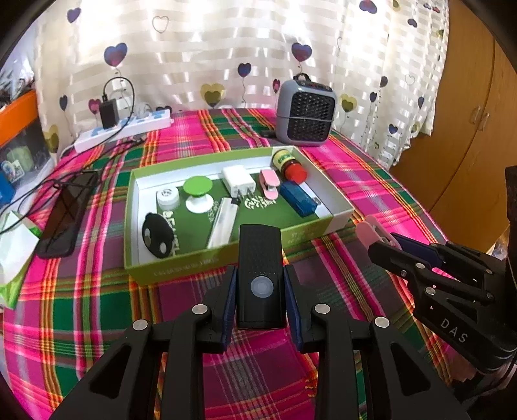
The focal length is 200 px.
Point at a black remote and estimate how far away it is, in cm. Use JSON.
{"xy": [260, 271], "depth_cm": 11.0}
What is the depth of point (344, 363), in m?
0.046
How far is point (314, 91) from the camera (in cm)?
28.8
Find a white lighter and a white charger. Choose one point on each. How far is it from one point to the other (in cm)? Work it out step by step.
White lighter: at (221, 223), depth ≈ 20.3 cm
White charger: at (238, 179), depth ≈ 24.1 cm
Offset in the image plane ≈ 5.6 cm
Depth offset = 24.1 - 20.3 = 3.8 cm
Straight-line distance = sqrt(offset in the image plane^2 + depth offset^2) = sqrt(5.6^2 + 3.8^2) = 6.8 cm
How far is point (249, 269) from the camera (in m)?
0.109
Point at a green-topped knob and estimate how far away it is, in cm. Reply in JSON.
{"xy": [197, 190], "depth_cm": 20.5}
